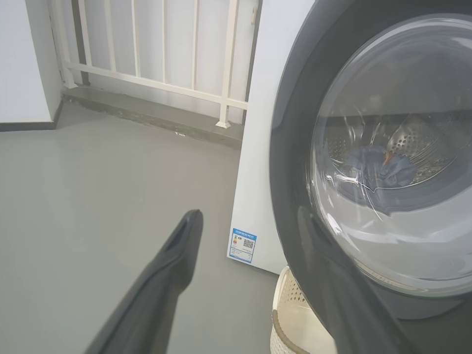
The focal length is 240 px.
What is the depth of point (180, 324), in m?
0.503
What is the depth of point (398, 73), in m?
0.399
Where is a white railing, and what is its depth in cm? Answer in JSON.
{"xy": [164, 84], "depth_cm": 123.8}
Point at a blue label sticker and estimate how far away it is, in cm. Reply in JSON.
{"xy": [243, 245], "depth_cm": 62.0}
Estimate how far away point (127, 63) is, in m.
1.243
